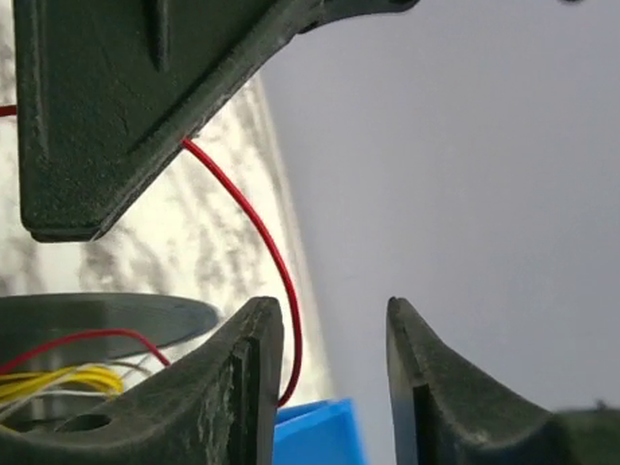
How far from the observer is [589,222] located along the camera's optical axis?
61.7 centimetres

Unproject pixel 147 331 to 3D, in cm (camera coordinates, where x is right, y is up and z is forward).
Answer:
(-8.0, -4.9, 29.4)

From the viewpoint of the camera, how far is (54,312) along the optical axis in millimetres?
237

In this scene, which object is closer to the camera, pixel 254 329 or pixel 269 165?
pixel 254 329

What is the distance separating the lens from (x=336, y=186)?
783 millimetres

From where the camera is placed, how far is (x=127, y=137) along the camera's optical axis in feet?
0.353

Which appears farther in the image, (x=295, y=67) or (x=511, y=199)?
(x=295, y=67)

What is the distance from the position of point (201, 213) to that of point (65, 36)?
1.754 ft

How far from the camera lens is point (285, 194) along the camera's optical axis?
0.808m

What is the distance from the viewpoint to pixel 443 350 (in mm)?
103

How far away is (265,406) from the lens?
5.29 inches

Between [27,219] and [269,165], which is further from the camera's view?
[269,165]

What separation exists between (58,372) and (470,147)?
0.548 metres

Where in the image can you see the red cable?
[292,296]

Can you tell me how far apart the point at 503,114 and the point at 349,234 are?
245 millimetres

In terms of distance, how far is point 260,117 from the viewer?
2.674 ft

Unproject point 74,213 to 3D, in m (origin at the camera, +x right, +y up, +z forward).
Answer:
(-0.041, 0.003, 0.104)

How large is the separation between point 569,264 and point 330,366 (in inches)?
12.87
